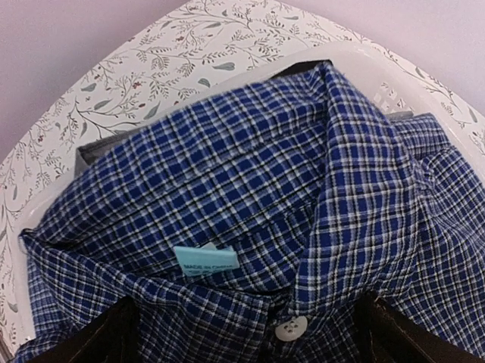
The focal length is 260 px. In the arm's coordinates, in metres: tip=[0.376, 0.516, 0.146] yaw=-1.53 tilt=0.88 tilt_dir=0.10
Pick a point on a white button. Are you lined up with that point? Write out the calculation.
White button: at (292, 330)
Spot straight below the gripper: (258, 302)
Error right in the picture ≈ 0.016 m
Error up in the picture ≈ -0.006 m
Picture right, in the arm's axes = (cos(yaw), sin(yaw)) = (cos(-1.53), sin(-1.53)) = (0.041, -0.999)
Picture up, in the arm's axes = (-sin(yaw), cos(yaw)) = (0.999, 0.041)
Move = error right × picture right + error up × picture up = 0.016 × (0.041, -0.999) + (-0.006) × (0.999, 0.041) = (-0.005, -0.016) m
Goal = tip + move = (0.376, 0.516) + (-0.005, -0.016) = (0.371, 0.500) m
Length of the move = √((-0.005)² + (-0.016)²) = 0.017 m
Lined up (within 0.02 m)? 0.017 < 0.02, so yes
